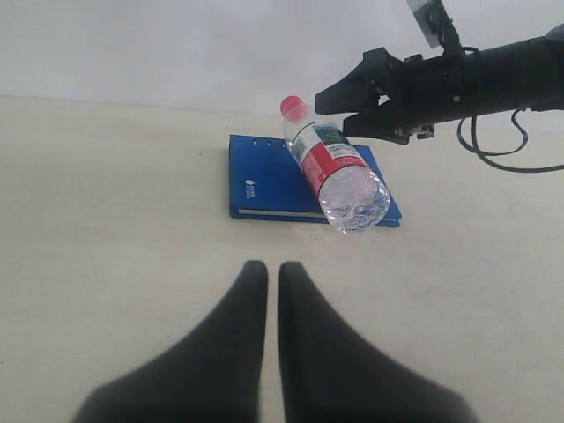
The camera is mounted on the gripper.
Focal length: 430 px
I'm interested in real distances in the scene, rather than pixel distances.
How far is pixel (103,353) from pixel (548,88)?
386mm
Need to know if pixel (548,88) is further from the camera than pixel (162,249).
no
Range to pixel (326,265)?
422mm
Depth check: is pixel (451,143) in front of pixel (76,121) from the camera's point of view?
no
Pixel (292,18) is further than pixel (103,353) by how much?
318mm
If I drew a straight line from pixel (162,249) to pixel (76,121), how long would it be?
300mm
